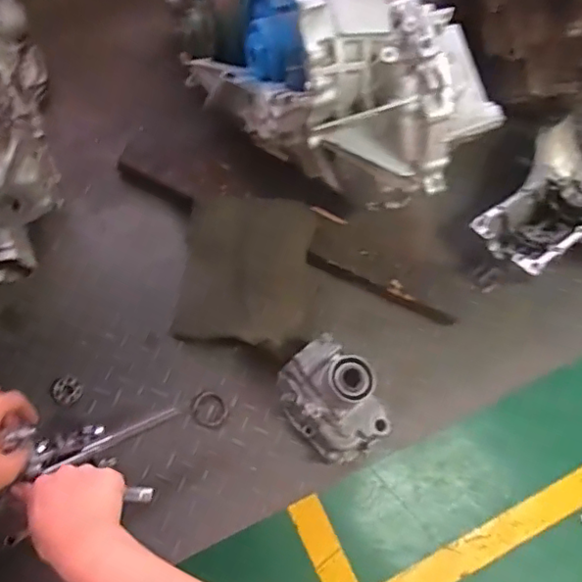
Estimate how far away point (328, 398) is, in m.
0.744
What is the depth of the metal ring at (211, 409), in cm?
84.4
